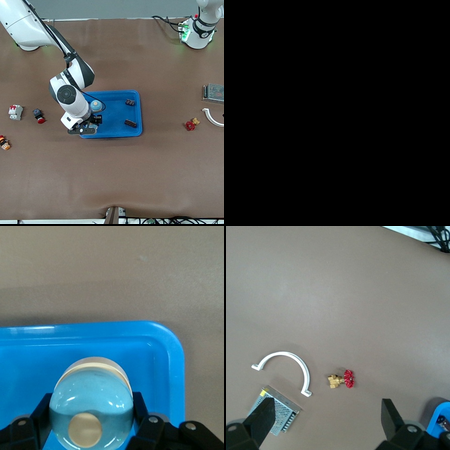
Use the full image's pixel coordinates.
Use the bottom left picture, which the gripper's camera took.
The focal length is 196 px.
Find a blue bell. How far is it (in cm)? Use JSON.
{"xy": [93, 394], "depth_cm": 11.9}
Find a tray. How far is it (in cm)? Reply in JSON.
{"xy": [175, 358], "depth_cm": 17.5}
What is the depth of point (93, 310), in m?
0.211
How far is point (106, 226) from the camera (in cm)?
20.0
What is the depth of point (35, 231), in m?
0.210
